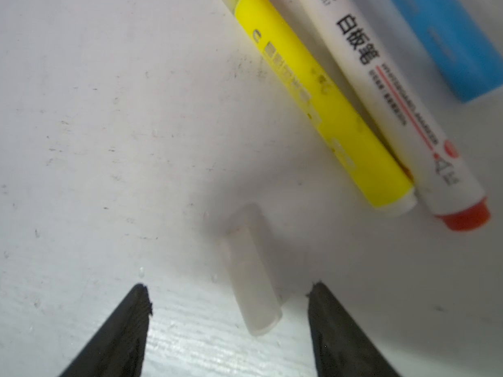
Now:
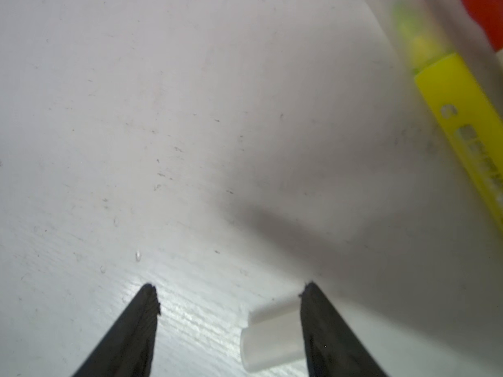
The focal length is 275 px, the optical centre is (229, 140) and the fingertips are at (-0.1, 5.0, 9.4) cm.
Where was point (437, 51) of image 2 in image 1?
out of view
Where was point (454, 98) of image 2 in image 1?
[256, 23]
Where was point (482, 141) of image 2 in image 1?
[279, 53]
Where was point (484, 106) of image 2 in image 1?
[276, 24]
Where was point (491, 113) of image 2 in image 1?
[283, 28]
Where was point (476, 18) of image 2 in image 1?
out of view
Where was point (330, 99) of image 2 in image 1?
[181, 50]
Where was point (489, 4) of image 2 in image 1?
out of view
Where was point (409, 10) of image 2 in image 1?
out of view
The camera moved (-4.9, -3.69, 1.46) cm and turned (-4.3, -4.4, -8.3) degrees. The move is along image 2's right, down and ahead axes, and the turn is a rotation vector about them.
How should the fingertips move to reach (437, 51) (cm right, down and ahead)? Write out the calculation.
Match in image 1: out of view, so can't triangulate
Estimated depth ~ 9.5 cm
Right of the camera ~ 7.2 cm
Down from the camera ~ -2.9 cm
From the fingertips = (right, down, depth) - fingertips = (7.2, -2.9, 9.5) - (-0.1, 5.0, 9.4) = (7.3, -7.9, 0.1) cm
Would the fingertips close on that exact spot? no
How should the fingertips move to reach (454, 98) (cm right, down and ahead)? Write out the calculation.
Match in image 1: (256, 23)
Lens distortion: small
With the camera's turn undone = (256, 23) rotated by (4.3, 4.4, 8.3) degrees = (298, 3)
Parallax in x = 298 - 454 = -156 px
Pixels from centre = 298 - 229 = 69 px
Depth = (focal length * move right - pixels from centre * move ahead) / parallax = (275 * (-4.9) - 69 * 1.46) / (-156) = (-1347.5 - 100.74) / (-156) = -1448.24 / (-156) = 9.3 cm
Right of the camera = (x - centre x) * depth / focal length = (454 - 229) * 9.3 / 275 = 7.6 cm
Down from the camera = (y - centre y) * depth / focal length = (98 - 140) * 9.3 / 275 = -1.4 cm
From the fingertips = (right, down, depth) - fingertips = (7.6, -1.4, 9.3) - (-0.1, 5.0, 9.4) = (7.7, -6.4, -0.1) cm
Would the fingertips close on that exact spot? no
